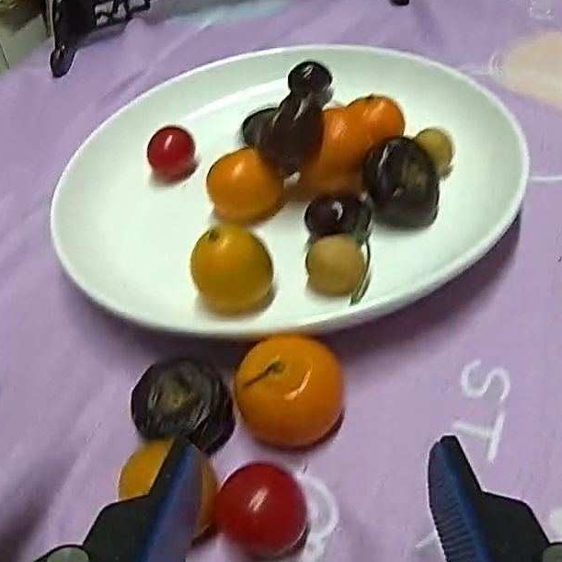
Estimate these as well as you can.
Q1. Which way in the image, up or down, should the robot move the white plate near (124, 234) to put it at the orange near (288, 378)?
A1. down

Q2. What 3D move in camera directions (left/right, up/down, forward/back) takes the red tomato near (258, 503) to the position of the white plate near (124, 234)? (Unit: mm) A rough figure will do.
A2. 88 millimeters left, then 103 millimeters up, then 127 millimeters forward

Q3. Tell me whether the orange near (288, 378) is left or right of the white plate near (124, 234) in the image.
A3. right

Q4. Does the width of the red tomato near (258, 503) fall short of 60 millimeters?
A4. yes

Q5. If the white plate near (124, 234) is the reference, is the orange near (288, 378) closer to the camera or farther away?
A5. closer

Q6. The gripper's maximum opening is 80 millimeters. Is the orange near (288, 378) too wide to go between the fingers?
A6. no

